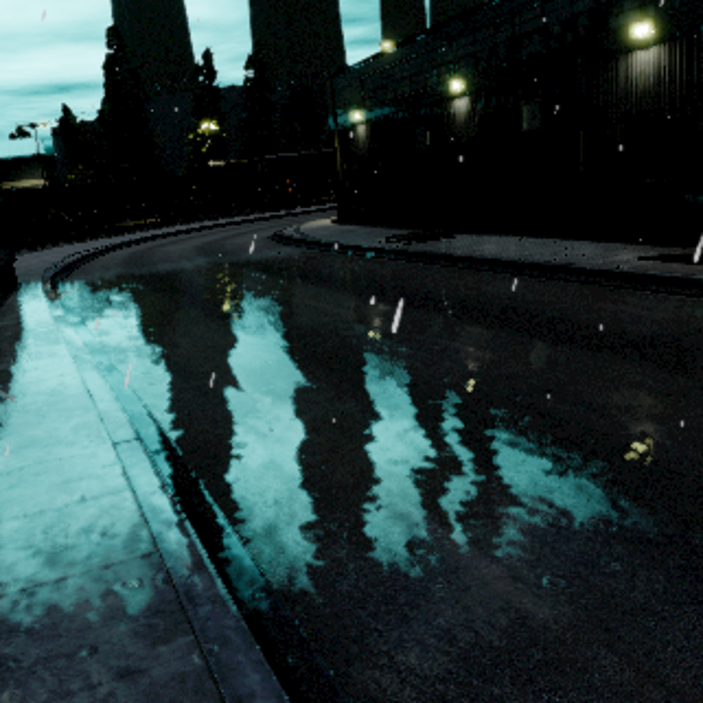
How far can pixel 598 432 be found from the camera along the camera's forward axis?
8012mm

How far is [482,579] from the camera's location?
542 centimetres

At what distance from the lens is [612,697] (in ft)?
13.8

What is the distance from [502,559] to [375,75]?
31.2m

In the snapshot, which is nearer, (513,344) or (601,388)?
(601,388)

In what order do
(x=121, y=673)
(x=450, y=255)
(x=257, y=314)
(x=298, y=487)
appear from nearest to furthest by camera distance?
(x=121, y=673), (x=298, y=487), (x=257, y=314), (x=450, y=255)

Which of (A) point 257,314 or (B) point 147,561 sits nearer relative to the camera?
(B) point 147,561

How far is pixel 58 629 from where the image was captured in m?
4.66

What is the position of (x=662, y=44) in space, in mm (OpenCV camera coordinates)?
(7684, -7694, 18228)

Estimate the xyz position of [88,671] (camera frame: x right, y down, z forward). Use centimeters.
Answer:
(-164, 198, 424)

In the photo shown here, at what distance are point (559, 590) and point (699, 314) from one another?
9161 millimetres

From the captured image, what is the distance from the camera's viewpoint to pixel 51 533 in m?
6.02

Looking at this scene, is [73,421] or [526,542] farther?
[73,421]

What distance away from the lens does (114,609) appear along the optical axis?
485 cm

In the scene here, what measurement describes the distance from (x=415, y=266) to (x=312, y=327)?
8256mm

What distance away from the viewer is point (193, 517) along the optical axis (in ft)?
21.5

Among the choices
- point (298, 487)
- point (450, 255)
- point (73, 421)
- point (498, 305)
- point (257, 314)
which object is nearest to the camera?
point (298, 487)

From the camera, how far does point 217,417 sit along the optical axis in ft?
31.4

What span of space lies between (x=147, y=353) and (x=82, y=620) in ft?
31.0

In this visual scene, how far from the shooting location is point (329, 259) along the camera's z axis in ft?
85.7

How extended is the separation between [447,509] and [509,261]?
13.8 m

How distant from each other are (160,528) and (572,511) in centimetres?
357

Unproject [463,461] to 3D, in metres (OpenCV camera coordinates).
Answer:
(1.14, 1.15, 7.54)
